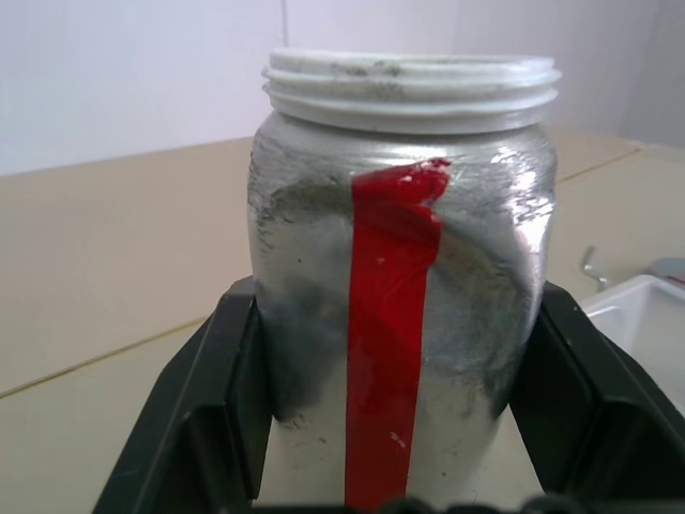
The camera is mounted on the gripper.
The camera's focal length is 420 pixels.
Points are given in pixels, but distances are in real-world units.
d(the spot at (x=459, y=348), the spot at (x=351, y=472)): 1.2 inches.
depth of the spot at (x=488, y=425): 2.9 inches.
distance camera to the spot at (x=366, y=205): 2.2 inches.
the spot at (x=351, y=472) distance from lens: 2.9 inches.
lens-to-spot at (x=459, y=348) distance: 2.5 inches.
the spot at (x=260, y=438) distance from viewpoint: 2.8 inches.
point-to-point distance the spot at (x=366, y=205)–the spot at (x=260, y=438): 1.7 inches.
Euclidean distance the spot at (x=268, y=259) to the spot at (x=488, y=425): 1.9 inches.
